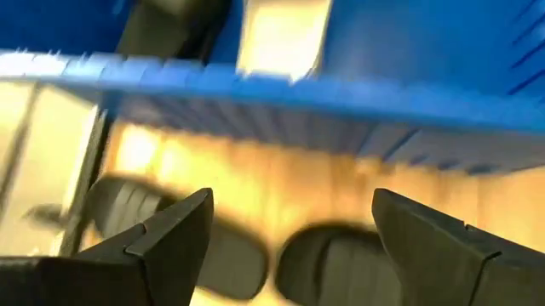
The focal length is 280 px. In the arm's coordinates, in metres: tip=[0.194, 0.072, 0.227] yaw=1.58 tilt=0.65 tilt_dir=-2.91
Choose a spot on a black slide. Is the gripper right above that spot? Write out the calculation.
Black slide: pixel (335, 272)
Where the gripper would land: (316, 225)
Error right in the image ≈ 0.019 m
Error up in the image ≈ -0.049 m
Image right, in the arm's axes = (cos(yaw), sin(yaw)) = (cos(1.58), sin(1.58)) = (-0.009, 1.000)
Image up, in the arm's axes = (-sin(yaw), cos(yaw)) = (-1.000, -0.009)
Move = error right * image right + error up * image up = 0.019 * (-0.009, 1.000) + (-0.049) * (-1.000, -0.009) = (0.049, 0.019) m
Target = tip + move = (0.194, 0.072) + (0.049, 0.019) = (0.243, 0.091) m
Length of the move = sqrt(0.049^2 + 0.019^2) = 0.053 m
Lined up (within 0.02 m)? 0.053 >= 0.02, so no
